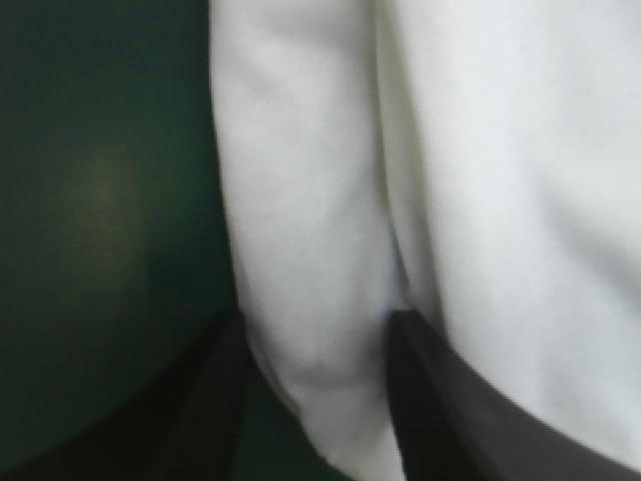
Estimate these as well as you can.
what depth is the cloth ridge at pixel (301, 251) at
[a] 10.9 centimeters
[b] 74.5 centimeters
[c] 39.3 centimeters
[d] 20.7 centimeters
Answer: [a]
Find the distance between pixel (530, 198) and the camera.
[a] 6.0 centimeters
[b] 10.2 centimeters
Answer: [b]
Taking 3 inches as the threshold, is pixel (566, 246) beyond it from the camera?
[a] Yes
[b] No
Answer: [a]
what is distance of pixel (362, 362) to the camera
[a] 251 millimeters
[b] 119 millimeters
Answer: [b]
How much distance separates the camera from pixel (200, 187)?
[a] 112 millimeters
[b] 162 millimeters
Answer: [a]
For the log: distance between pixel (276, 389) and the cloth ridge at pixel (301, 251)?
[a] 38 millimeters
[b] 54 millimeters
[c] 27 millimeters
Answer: [a]
